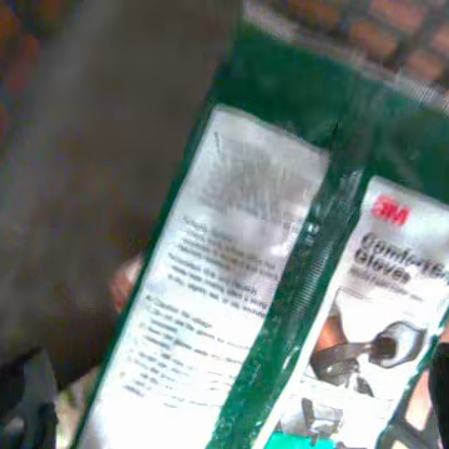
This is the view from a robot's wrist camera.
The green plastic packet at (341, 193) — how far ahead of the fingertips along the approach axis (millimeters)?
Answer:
80 millimeters ahead.
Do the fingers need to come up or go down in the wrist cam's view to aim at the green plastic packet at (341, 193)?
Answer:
Needs to go up.
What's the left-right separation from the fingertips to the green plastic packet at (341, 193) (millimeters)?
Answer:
39 millimeters to the right to line up with the green plastic packet at (341, 193).
